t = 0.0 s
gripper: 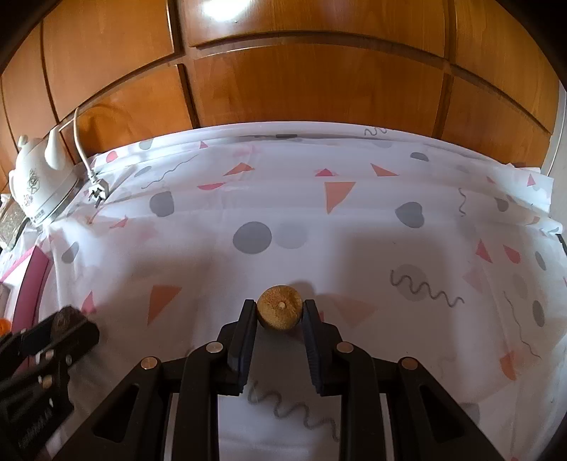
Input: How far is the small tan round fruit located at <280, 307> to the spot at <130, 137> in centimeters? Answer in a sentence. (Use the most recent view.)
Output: As the crow flies, the small tan round fruit located at <280, 307> to the spot at <130, 137> is 41 centimeters.
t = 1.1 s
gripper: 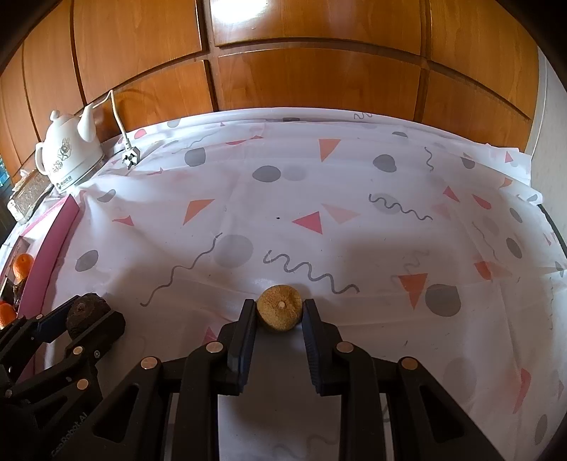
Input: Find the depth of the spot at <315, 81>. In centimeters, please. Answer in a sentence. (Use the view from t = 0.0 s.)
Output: The camera sees the spot at <315, 81> at a depth of 23 centimeters.
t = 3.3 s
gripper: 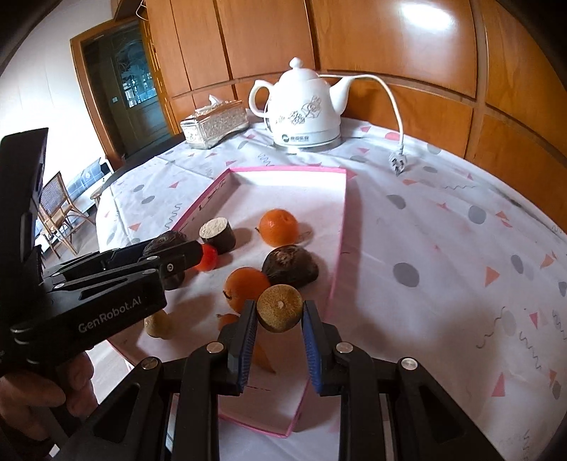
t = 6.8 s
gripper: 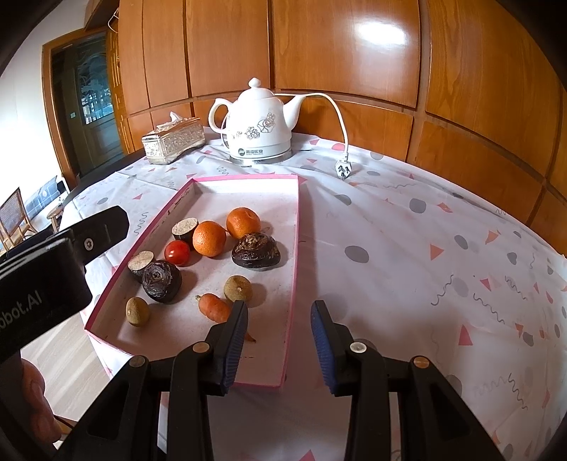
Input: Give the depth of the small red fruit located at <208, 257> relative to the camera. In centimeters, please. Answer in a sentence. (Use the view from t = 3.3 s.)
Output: Measured from the camera, the small red fruit located at <208, 257> is 21 centimeters away.
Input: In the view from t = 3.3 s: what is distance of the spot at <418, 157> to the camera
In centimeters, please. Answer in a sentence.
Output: Measured from the camera, the spot at <418, 157> is 34 centimeters away.
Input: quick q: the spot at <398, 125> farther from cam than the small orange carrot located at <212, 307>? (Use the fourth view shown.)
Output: Yes.
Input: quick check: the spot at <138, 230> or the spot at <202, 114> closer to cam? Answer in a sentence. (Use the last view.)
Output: Weighing the spot at <138, 230> against the spot at <202, 114> for camera distance, the nearer is the spot at <138, 230>.
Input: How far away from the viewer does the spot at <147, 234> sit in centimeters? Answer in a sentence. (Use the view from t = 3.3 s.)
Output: Along the camera's viewing axis, the spot at <147, 234> is 29 centimeters out.
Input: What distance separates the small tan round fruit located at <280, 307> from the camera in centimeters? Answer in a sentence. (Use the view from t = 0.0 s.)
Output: The camera is separated from the small tan round fruit located at <280, 307> by 11 centimeters.
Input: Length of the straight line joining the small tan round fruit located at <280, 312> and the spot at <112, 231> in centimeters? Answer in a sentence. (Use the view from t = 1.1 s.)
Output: A string stretched from the small tan round fruit located at <280, 312> to the spot at <112, 231> would measure 19 centimeters.
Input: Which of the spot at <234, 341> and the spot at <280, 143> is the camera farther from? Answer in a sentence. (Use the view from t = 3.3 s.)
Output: Of the spot at <234, 341> and the spot at <280, 143>, the more remote from the camera is the spot at <280, 143>.
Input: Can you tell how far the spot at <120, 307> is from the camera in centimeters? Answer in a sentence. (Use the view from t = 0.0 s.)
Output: Seen from the camera, the spot at <120, 307> lies at a depth of 13 centimeters.
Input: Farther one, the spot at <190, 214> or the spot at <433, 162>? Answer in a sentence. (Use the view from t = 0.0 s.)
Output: From the camera's viewpoint, the farther of the spot at <190, 214> and the spot at <433, 162> is the spot at <433, 162>.
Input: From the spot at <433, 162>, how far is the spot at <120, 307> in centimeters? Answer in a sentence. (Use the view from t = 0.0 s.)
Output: The segment joining the spot at <433, 162> and the spot at <120, 307> has a length of 38 centimeters.
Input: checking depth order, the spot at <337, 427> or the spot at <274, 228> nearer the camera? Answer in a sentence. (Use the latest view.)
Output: Of the spot at <337, 427> and the spot at <274, 228>, the camera is closer to the spot at <337, 427>.
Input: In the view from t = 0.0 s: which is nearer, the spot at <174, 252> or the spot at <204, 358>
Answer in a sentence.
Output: Between the spot at <174, 252> and the spot at <204, 358>, the one closer to the camera is the spot at <204, 358>.
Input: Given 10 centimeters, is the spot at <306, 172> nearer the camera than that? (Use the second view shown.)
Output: No.
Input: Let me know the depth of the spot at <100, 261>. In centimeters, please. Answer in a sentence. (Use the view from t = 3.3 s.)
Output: The estimated depth of the spot at <100, 261> from the camera is 13 centimeters.
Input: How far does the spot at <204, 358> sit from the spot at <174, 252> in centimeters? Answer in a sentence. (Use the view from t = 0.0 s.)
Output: Measured in 3D, the distance from the spot at <174, 252> to the spot at <204, 358> is 12 centimeters.
